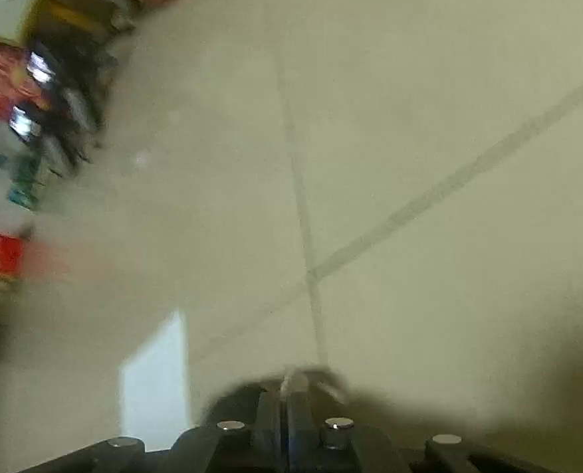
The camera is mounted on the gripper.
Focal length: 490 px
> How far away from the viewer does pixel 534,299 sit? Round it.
0.14 meters
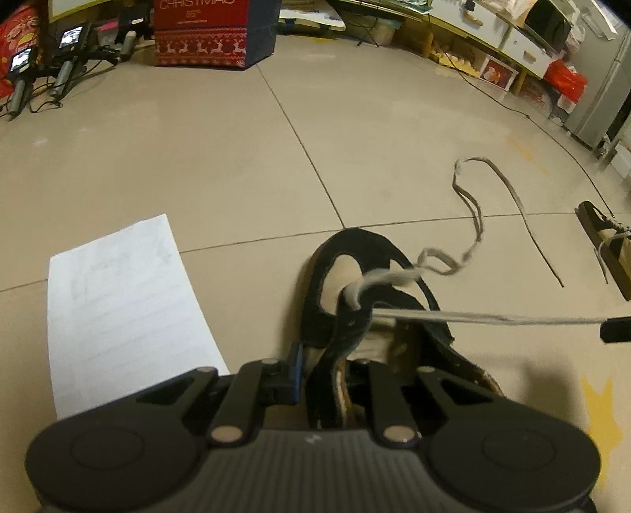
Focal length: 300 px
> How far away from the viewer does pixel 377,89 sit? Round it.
0.51 meters
